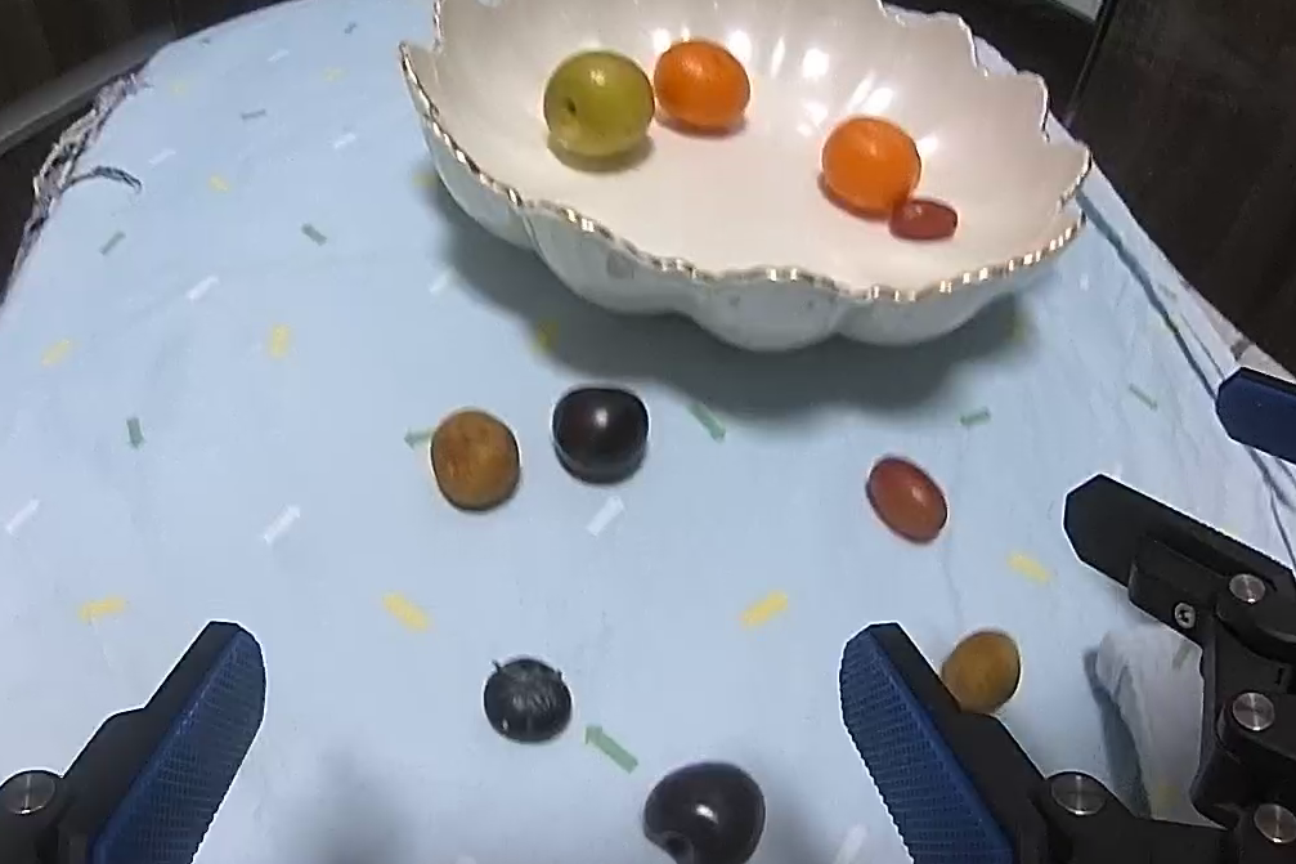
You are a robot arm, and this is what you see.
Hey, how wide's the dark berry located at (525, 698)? 2.2 centimetres
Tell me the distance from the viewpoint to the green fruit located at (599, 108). 30.8 centimetres
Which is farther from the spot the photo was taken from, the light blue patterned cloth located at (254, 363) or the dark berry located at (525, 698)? the light blue patterned cloth
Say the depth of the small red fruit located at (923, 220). 29.8 centimetres
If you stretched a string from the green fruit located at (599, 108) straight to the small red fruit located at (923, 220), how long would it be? 14.4 centimetres
